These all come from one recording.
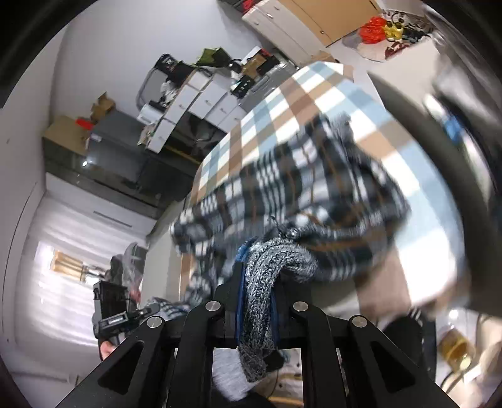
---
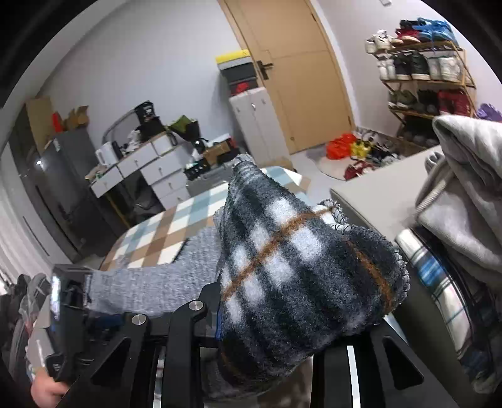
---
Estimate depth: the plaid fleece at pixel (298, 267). 0.06 m
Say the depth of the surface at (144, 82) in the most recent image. 1.23 m
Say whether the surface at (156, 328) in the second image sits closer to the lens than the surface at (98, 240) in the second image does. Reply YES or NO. YES
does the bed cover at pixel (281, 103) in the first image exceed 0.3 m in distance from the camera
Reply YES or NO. YES
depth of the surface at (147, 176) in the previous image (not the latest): 1.83 m
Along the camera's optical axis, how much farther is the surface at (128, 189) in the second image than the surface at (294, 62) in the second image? 0.40 m
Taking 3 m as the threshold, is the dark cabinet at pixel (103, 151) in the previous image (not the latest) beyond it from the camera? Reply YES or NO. NO
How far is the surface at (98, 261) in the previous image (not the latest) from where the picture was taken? 2.35 m
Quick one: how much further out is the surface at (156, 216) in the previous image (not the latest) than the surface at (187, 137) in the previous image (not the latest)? 0.74 m
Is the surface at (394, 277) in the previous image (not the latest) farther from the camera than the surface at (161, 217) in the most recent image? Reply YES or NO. NO
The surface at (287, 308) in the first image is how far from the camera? 0.08 m
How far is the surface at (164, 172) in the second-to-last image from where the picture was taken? 1.82 m
